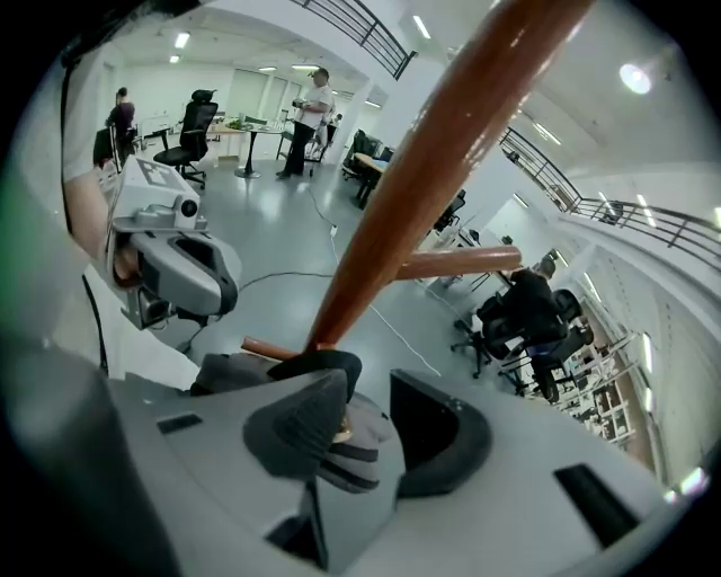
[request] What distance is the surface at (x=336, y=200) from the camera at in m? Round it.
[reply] 2.7 metres.
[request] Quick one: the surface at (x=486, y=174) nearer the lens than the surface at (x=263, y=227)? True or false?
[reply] False.
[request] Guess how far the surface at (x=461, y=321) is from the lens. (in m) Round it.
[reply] 1.9 metres.
